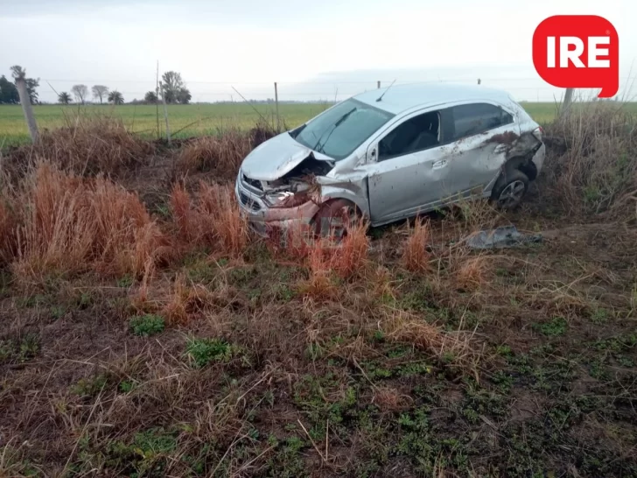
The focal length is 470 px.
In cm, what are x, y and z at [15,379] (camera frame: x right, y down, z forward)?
(-215, 100, 332)

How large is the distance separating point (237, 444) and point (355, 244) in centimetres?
263

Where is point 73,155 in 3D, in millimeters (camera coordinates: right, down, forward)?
(-4545, -1547, 8656)

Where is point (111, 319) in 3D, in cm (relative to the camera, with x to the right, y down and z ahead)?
(-183, 72, 414)

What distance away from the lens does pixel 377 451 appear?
2721 mm

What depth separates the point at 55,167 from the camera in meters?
6.33

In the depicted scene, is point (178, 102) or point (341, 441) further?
point (178, 102)

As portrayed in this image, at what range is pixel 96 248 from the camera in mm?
5312

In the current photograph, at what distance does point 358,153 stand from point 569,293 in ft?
9.23

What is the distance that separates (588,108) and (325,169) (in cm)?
612

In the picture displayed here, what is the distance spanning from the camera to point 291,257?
530cm

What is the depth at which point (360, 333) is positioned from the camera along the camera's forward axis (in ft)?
12.7

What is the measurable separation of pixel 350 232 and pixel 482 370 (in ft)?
6.82

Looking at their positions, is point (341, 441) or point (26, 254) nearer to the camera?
point (341, 441)

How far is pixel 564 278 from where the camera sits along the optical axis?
4.92 meters

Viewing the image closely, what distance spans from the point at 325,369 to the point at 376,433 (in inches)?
29.1

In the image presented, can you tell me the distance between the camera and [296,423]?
2957 millimetres

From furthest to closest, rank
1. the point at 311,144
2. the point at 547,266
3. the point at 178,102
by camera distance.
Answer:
the point at 178,102 → the point at 311,144 → the point at 547,266

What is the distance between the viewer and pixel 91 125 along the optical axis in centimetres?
923

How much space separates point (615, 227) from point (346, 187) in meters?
3.90

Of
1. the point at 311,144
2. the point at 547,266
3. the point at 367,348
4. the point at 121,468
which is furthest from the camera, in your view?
the point at 311,144

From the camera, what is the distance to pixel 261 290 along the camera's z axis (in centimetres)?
466

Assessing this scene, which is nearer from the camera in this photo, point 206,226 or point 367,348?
point 367,348
